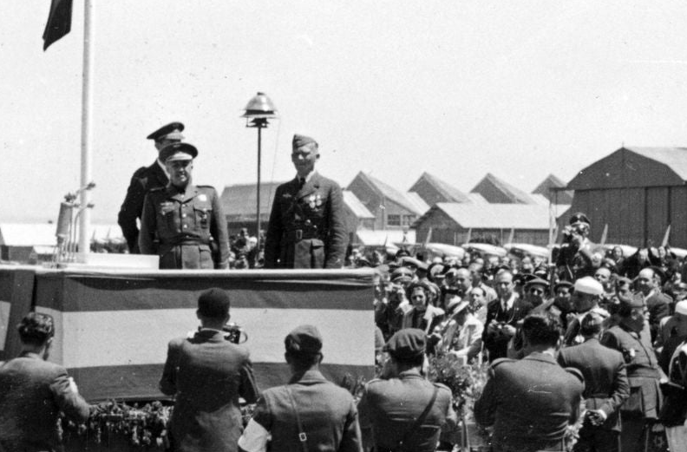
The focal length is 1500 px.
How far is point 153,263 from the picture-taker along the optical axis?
10.5 metres

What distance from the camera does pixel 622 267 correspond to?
24.2m

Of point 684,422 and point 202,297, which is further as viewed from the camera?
point 684,422

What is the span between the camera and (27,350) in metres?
8.23

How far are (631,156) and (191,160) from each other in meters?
66.3

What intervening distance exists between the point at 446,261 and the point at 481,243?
44373 mm

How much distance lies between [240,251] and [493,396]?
54.0 feet

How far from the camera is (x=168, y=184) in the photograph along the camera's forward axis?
1115 centimetres

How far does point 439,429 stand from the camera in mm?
7327

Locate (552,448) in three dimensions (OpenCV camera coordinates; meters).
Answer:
(1.03, 1.10, 7.41)

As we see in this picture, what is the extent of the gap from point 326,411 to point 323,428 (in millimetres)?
82

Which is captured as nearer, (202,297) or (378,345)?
(202,297)

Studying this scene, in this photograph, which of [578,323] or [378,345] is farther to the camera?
[378,345]

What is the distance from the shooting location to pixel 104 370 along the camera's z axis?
31.9 feet

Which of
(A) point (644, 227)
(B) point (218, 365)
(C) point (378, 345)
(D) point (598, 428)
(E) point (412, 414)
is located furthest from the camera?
(A) point (644, 227)

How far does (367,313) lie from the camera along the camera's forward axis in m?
10.4

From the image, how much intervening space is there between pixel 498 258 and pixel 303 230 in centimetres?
3200

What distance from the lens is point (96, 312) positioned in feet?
31.8

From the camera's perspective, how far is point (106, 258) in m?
10.3

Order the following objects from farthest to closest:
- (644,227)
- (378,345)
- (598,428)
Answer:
(644,227)
(378,345)
(598,428)

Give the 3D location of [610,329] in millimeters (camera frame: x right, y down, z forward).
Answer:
(2130, 827, 12102)

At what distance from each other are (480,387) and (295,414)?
20.2 ft

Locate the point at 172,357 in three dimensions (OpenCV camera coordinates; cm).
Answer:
(-101, 78, 878)
